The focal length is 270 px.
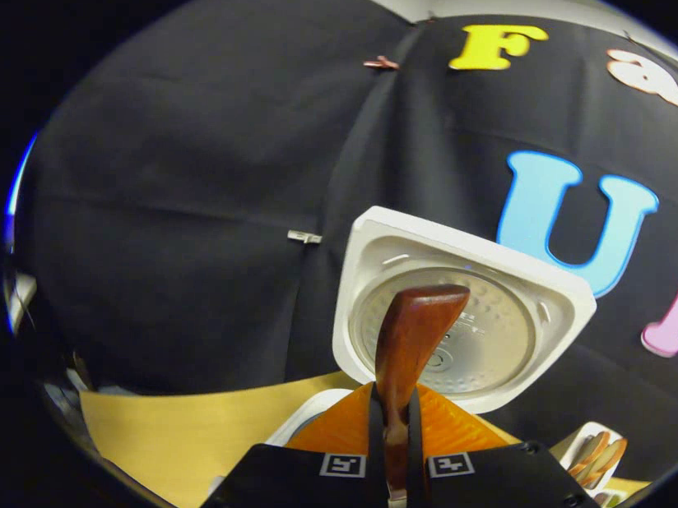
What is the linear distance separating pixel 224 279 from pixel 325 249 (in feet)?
1.21

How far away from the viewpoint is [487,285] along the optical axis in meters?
0.18

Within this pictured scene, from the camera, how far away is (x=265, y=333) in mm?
937

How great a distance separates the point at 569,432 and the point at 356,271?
2.129ft

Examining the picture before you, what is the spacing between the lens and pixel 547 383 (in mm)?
357

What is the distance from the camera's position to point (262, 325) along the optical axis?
36.77 inches

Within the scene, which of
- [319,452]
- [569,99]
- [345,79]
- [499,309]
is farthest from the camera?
[345,79]

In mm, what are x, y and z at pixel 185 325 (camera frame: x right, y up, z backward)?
(-516, -249, -725)

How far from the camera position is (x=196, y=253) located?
76.8cm

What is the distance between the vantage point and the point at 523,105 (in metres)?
0.43

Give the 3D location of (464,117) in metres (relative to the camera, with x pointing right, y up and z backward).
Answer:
(0.303, 0.415, -0.545)

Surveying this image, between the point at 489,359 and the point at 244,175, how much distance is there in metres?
0.83

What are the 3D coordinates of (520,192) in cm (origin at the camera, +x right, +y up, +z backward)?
(37.7, 15.7, -44.8)

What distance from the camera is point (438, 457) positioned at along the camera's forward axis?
0.06m

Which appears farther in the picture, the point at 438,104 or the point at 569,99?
the point at 438,104

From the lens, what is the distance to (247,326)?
0.89 m

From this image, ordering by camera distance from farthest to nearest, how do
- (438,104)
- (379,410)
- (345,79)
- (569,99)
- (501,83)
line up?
(345,79) → (438,104) → (501,83) → (569,99) → (379,410)

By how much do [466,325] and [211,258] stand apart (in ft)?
2.66

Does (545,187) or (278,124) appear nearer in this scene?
(545,187)

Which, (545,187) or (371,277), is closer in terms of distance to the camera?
(371,277)

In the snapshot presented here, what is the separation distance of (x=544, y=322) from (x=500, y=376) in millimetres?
85

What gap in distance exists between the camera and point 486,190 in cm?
52.3

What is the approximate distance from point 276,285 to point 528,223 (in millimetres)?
813
